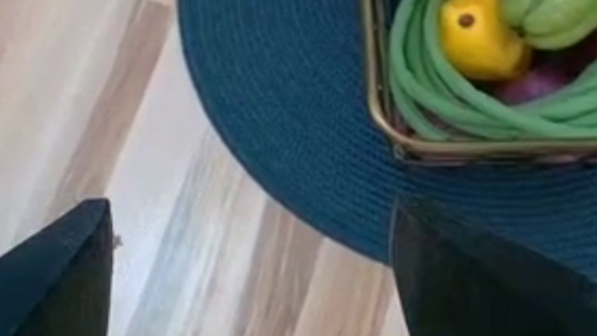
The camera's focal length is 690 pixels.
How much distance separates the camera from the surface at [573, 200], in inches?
Estimated at 16.2 in.
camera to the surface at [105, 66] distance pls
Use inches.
17.0 in or so.
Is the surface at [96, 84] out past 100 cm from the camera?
no
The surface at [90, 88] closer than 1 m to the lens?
yes
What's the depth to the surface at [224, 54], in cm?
Close to 43.3 cm.
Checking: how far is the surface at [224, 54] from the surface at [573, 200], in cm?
My estimate is 21.7 cm.
